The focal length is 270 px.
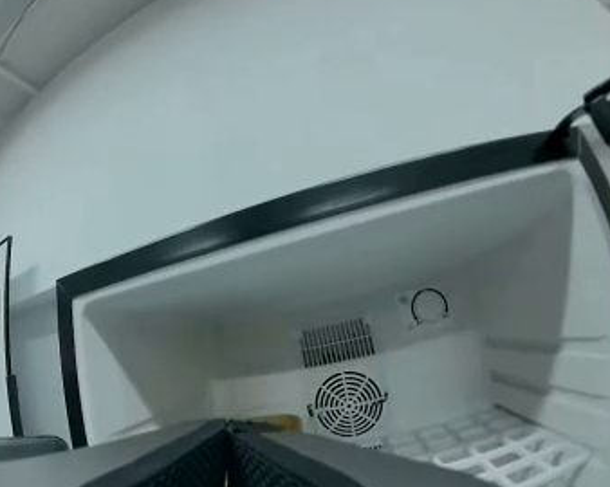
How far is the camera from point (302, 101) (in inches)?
29.62

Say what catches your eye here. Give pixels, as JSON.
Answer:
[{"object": "container", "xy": [275, 421]}]

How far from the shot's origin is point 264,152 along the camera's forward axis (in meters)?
0.724

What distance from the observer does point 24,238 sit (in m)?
0.850

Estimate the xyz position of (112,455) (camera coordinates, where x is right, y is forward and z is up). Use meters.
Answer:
(-0.047, 0.046, -0.055)

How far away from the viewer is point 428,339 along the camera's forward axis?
311mm

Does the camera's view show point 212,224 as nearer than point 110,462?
No

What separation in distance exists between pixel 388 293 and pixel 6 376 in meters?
1.201

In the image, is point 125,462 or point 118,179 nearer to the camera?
point 125,462

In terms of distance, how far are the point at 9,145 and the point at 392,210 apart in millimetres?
2347

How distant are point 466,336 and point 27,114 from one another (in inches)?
95.43

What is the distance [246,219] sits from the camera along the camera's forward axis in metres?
0.156

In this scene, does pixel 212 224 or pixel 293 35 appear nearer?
pixel 212 224

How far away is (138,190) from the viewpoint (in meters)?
0.769

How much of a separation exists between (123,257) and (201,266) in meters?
0.062

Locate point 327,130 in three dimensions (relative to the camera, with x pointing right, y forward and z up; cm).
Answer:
(6.5, 71.3, 29.0)

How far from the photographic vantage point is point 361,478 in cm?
5.4

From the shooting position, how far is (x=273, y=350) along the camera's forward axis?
0.324 meters
